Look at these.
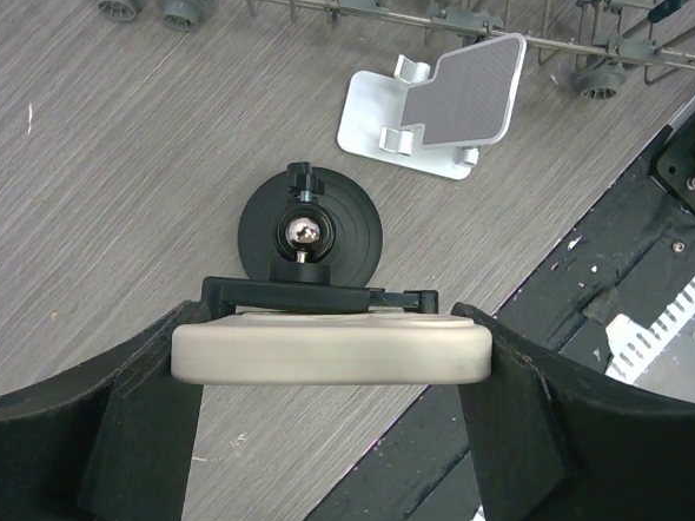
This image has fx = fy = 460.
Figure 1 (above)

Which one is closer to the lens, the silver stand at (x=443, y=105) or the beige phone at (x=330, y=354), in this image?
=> The beige phone
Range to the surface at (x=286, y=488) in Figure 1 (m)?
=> Approximately 0.370 metres
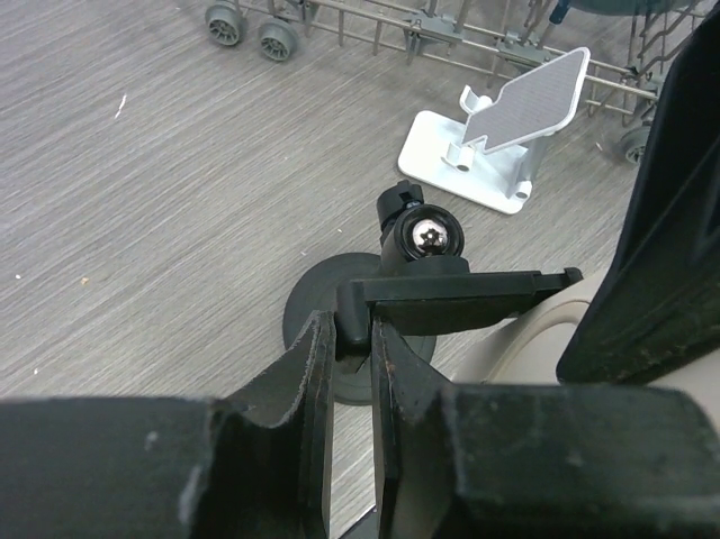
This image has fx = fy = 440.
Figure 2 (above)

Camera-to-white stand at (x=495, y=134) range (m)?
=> Approximately 0.305 metres
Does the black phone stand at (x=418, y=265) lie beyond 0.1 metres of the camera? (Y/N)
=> Y
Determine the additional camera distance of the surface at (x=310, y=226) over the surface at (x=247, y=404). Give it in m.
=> Approximately 0.276 metres
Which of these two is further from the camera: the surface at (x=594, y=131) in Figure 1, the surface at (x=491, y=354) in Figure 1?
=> The surface at (x=594, y=131) in Figure 1
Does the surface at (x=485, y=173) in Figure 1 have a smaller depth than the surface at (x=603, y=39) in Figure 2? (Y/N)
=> Y
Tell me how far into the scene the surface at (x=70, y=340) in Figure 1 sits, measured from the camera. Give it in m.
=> Approximately 0.354 metres
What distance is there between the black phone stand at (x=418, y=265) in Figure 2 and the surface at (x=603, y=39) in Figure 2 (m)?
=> Approximately 0.427 metres
